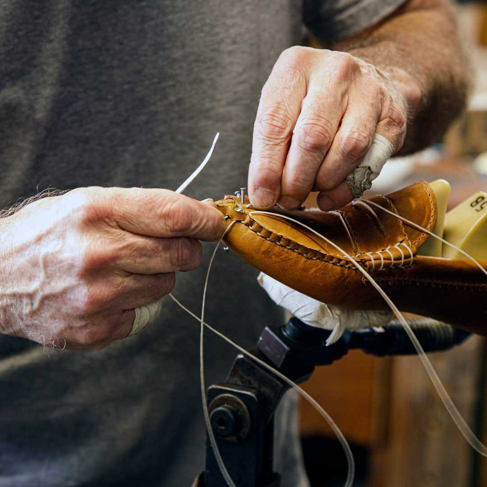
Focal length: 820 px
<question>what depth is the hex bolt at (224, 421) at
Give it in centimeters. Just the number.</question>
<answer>50.7</answer>
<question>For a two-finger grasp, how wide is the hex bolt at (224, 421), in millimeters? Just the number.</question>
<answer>19</answer>
